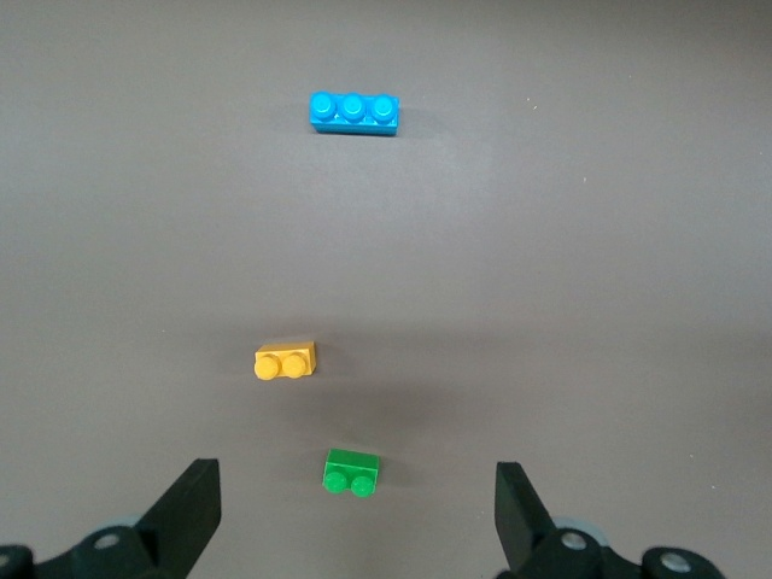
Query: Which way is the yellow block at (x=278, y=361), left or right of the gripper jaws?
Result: Left.
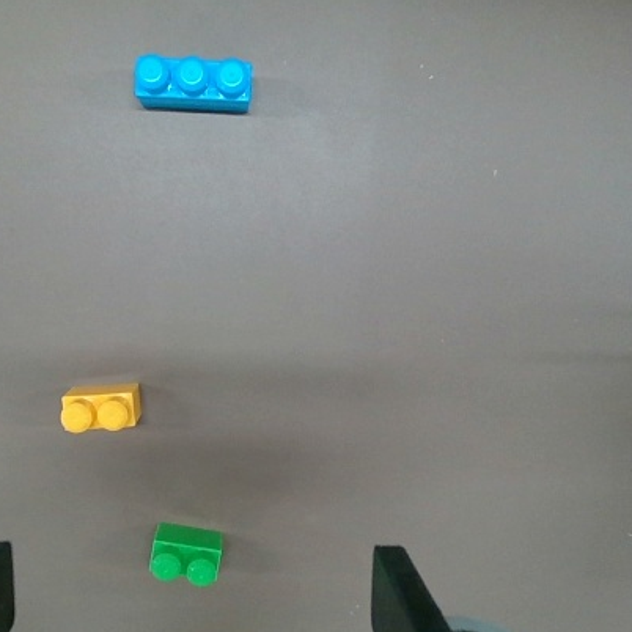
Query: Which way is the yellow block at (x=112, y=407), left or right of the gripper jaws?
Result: Left.
